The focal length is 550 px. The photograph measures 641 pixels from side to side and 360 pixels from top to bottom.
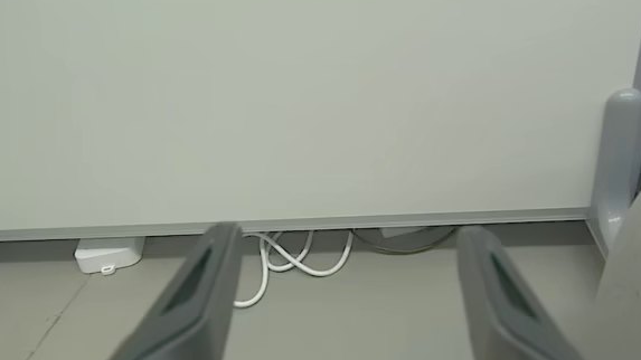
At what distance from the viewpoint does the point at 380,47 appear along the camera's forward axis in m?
0.606

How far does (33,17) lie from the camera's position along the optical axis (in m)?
0.643

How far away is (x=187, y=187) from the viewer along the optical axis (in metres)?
0.751

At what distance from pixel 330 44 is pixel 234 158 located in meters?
0.200

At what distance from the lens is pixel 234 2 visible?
0.601m

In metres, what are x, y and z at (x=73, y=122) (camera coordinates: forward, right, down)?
(0.717, -0.314, -0.073)

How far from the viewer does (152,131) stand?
0.708m

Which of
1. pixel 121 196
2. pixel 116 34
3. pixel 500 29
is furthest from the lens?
pixel 121 196

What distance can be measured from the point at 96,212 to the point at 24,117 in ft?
0.522

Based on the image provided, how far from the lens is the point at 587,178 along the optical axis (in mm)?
661

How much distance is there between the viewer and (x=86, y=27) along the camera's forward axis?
2.099 ft

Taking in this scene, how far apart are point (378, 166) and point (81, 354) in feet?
1.495

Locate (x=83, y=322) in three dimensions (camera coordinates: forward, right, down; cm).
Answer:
(76.2, -32.8, 19.8)

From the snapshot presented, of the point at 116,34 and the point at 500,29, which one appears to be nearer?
the point at 500,29

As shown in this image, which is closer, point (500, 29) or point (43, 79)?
point (500, 29)

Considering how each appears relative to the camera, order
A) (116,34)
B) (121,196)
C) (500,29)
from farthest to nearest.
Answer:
(121,196) → (116,34) → (500,29)

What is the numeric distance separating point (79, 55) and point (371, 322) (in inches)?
18.71

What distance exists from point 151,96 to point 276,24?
18.6cm

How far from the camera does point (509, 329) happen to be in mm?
77

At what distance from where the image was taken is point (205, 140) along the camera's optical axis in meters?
0.705

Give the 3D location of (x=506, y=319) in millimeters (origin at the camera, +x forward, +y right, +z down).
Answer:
(79, 28, 21)

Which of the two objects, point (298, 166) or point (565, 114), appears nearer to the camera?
point (565, 114)

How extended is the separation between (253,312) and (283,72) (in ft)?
1.038
